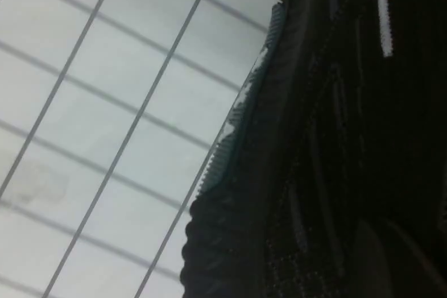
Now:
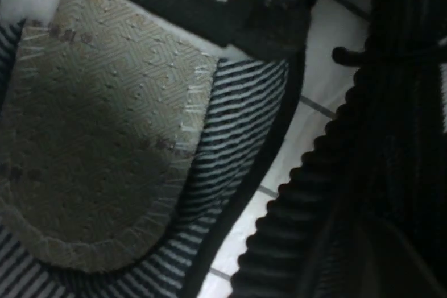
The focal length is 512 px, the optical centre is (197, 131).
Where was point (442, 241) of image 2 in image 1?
on the gripper
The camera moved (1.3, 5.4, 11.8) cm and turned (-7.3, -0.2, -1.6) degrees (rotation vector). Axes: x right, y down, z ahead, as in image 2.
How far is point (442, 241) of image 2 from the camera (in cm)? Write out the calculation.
Same point in image 1: it moves with the camera, so can't triangulate
Estimated depth ≈ 10.0 cm
